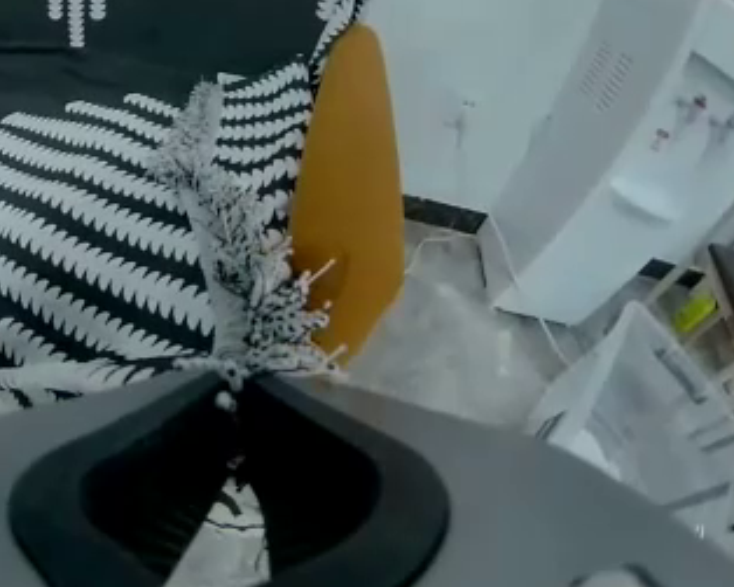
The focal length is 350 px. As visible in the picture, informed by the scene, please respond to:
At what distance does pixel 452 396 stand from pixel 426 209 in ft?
1.710

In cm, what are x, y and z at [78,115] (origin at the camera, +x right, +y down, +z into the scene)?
(-46.0, -27.6, 39.4)

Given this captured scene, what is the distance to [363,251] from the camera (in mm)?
273

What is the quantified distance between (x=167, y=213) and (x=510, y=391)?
85.6 cm

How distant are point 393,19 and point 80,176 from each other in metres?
0.684

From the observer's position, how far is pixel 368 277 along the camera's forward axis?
271mm

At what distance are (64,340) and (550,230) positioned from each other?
2.946 ft

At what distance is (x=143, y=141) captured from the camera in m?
0.427

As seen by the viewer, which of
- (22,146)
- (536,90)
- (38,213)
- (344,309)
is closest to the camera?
(344,309)

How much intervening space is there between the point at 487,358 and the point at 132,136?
3.003 feet

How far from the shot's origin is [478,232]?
3.718ft

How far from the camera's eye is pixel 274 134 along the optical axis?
1.619ft

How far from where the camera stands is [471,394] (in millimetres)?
868

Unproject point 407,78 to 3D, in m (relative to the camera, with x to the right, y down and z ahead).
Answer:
(0.120, -0.475, 0.736)

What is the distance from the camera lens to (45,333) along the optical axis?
0.276 meters

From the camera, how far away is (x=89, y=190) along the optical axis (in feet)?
1.147

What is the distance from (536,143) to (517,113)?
0.321ft

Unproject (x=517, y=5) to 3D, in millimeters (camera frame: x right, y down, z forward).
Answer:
(363, -555, 604)

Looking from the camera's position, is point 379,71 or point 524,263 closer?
point 379,71

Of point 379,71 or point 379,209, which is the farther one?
point 379,71

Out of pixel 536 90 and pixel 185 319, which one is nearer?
pixel 185 319

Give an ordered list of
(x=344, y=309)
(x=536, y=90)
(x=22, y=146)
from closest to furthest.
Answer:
1. (x=344, y=309)
2. (x=22, y=146)
3. (x=536, y=90)

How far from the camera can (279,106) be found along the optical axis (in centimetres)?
53.0
